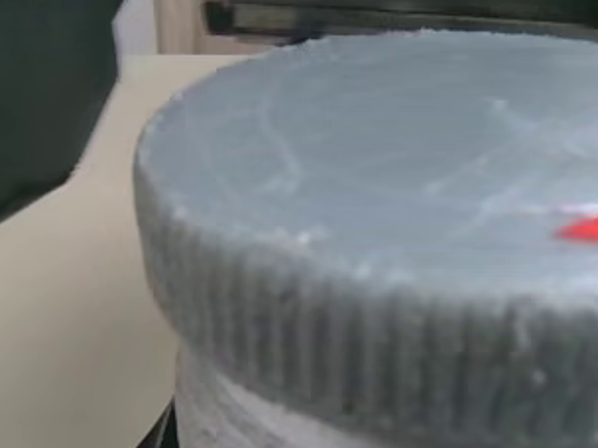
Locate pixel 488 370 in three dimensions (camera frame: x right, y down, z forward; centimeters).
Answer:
(1.2, 0.9, 4.6)

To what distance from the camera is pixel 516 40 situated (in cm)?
7.1

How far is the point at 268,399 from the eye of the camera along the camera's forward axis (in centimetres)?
5.0

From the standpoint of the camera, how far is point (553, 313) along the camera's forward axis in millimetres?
45

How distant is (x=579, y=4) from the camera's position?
0.097 m

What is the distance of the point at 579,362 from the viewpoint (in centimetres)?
4.6

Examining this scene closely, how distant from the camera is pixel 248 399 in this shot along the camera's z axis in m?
0.053

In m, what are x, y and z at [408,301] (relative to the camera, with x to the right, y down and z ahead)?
(0.007, 0.005, 0.047)

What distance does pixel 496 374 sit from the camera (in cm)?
4.6

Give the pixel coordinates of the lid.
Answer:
[502,272]

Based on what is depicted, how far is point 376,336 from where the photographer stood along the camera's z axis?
0.048 m
